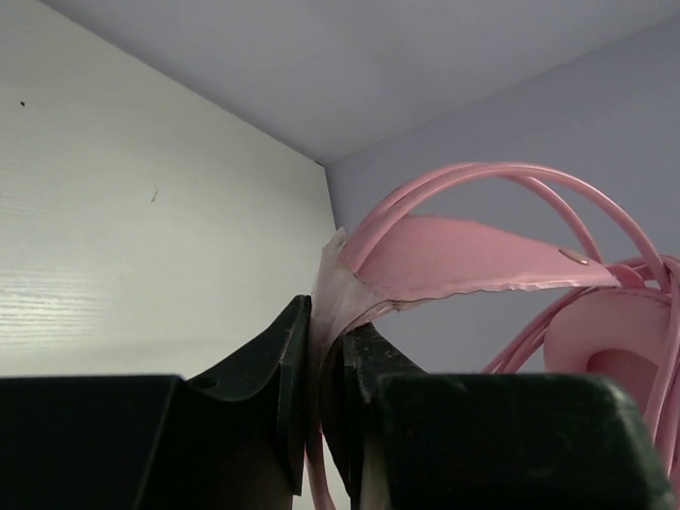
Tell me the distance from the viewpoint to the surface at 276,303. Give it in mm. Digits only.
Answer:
639
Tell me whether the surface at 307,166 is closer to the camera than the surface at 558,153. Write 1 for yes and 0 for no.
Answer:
0
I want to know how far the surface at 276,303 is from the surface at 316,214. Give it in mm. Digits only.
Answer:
255
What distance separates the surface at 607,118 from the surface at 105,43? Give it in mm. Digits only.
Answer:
741
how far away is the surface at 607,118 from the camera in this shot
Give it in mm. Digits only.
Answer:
677
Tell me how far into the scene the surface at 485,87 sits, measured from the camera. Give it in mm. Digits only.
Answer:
753
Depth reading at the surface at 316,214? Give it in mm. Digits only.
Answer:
833
